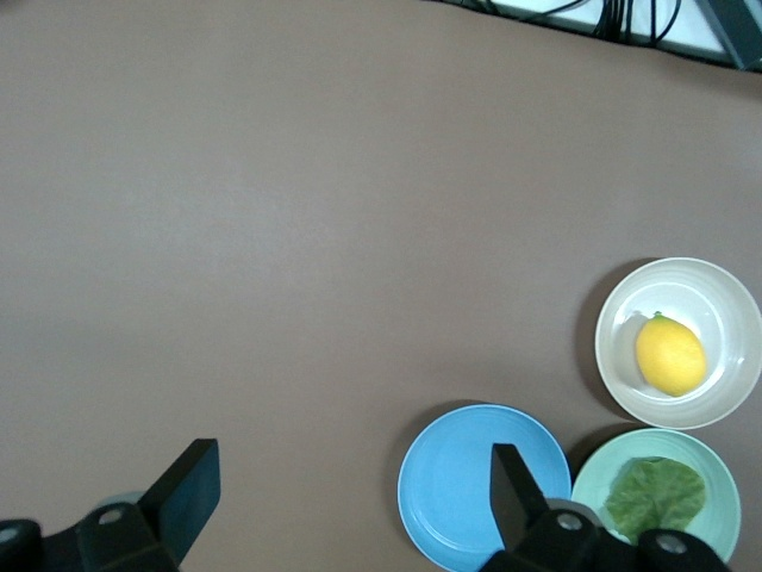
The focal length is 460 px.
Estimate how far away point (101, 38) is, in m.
0.538
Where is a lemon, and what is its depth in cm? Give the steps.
Location: (670, 352)
Opposite edges: (646, 380), (692, 333)
Size in pixels = sqrt((692 - 646)**2 + (380 - 333)**2) = 66 px
True size ~ 7.0 cm
Distance = focal length * true size / size in pixels = 460 * 7.0 / 66 = 48.8 cm
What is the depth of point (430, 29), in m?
0.546
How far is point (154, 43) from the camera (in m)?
0.539
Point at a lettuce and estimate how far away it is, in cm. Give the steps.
Location: (657, 491)
Opposite edges: (622, 473), (686, 526)
Size in pixels = sqrt((686 - 622)**2 + (526 - 473)**2) = 83 px
True size ~ 9.5 cm
Distance = focal length * true size / size in pixels = 460 * 9.5 / 83 = 52.7 cm
